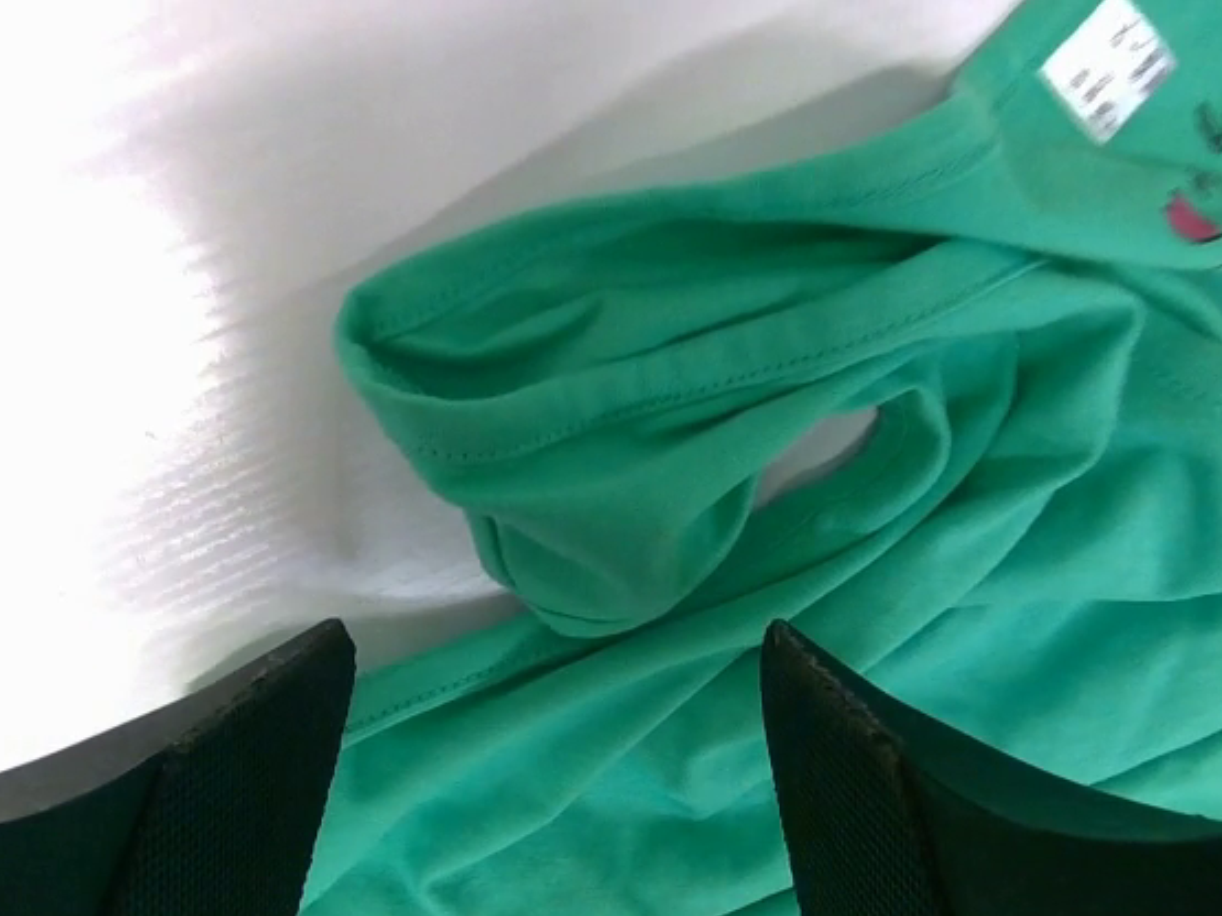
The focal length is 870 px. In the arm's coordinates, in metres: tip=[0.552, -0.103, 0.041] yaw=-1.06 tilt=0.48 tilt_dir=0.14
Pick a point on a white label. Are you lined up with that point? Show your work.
White label: pixel (1104, 62)
Going straight down, the gripper lands at: (544, 605)
Error right in the picture ~ 0.096 m
Error up in the picture ~ 0.089 m
Picture right, in the arm's axes = (cos(yaw), sin(yaw)) = (cos(-1.06), sin(-1.06)) = (0.489, -0.872)
Picture up, in the arm's axes = (-sin(yaw), cos(yaw)) = (0.872, 0.489)
Move = error right * picture right + error up * picture up = 0.096 * (0.489, -0.872) + 0.089 * (0.872, 0.489) = (0.125, -0.040) m
Target = tip + move = (0.552, -0.103) + (0.125, -0.040) = (0.677, -0.143) m
Distance to move = sqrt(0.125**2 + (-0.040)**2) = 0.131 m
Lined up (within 0.02 m)? 0.131 >= 0.02, so no
